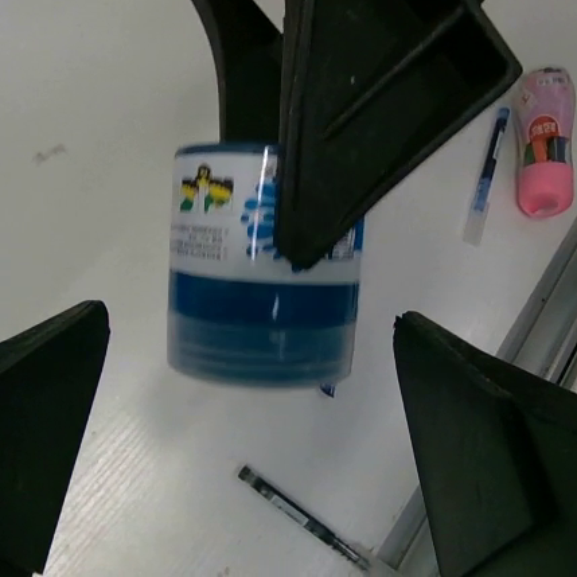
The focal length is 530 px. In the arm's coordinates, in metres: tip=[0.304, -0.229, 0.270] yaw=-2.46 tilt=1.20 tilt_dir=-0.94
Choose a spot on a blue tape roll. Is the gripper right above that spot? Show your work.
Blue tape roll: at (262, 268)
Where the gripper would land: (247, 318)
Offset right in the picture ≈ 0.003 m
Offset up in the picture ≈ 0.013 m
Picture right, in the arm's axes = (cos(yaw), sin(yaw)) = (cos(-2.46), sin(-2.46)) = (-0.777, -0.630)
Picture up, in the arm's axes = (-sin(yaw), cos(yaw)) = (0.630, -0.777)
Move = offset right * picture right + offset up * picture up = 0.003 * (-0.777, -0.630) + 0.013 * (0.630, -0.777) = (0.006, -0.012) m
Target = tip + move = (0.304, -0.229) + (0.006, -0.012) = (0.310, -0.241) m
Distance to move = sqrt(0.006^2 + (-0.012)^2) = 0.013 m
Lined up (within 0.02 m)? 0.013 < 0.02, so yes
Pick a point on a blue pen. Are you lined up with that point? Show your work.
Blue pen: at (484, 174)
Where the gripper would land: (247, 318)
Offset right in the picture ≈ 0.232 m
Offset up in the picture ≈ 0.191 m
Picture right, in the arm's axes = (cos(yaw), sin(yaw)) = (cos(-2.46), sin(-2.46)) = (-0.777, -0.630)
Picture up, in the arm's axes = (-sin(yaw), cos(yaw)) = (0.630, -0.777)
Move = offset right * picture right + offset up * picture up = 0.232 * (-0.777, -0.630) + 0.191 * (0.630, -0.777) = (-0.060, -0.295) m
Target = tip + move = (0.304, -0.229) + (-0.060, -0.295) = (0.244, -0.524) m
Distance to move = sqrt((-0.060)^2 + (-0.295)^2) = 0.301 m
Lined up (within 0.02 m)? 0.301 >= 0.02, so no
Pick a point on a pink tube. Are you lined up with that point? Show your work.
Pink tube: at (545, 140)
Where the gripper would land: (247, 318)
Offset right in the picture ≈ 0.272 m
Offset up in the picture ≈ 0.210 m
Picture right, in the arm's axes = (cos(yaw), sin(yaw)) = (cos(-2.46), sin(-2.46)) = (-0.777, -0.630)
Picture up, in the arm's axes = (-sin(yaw), cos(yaw)) = (0.630, -0.777)
Move = offset right * picture right + offset up * picture up = 0.272 * (-0.777, -0.630) + 0.210 * (0.630, -0.777) = (-0.079, -0.335) m
Target = tip + move = (0.304, -0.229) + (-0.079, -0.335) = (0.225, -0.564) m
Distance to move = sqrt((-0.079)^2 + (-0.335)^2) = 0.344 m
Lined up (within 0.02 m)? 0.344 >= 0.02, so no
